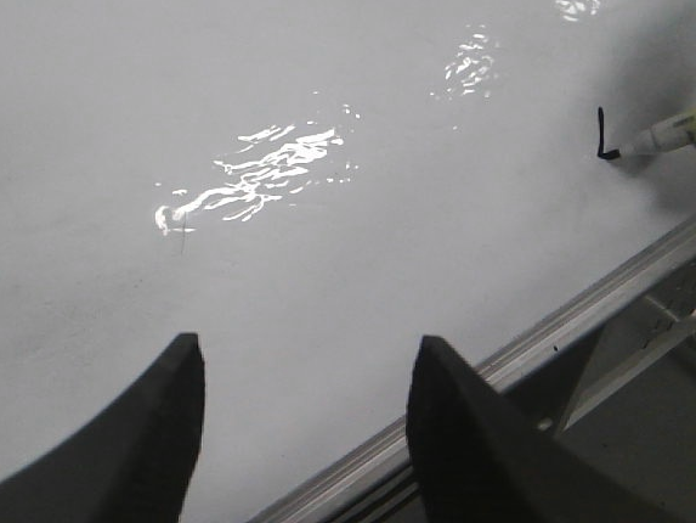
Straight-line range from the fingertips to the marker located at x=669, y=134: 26 centimeters.
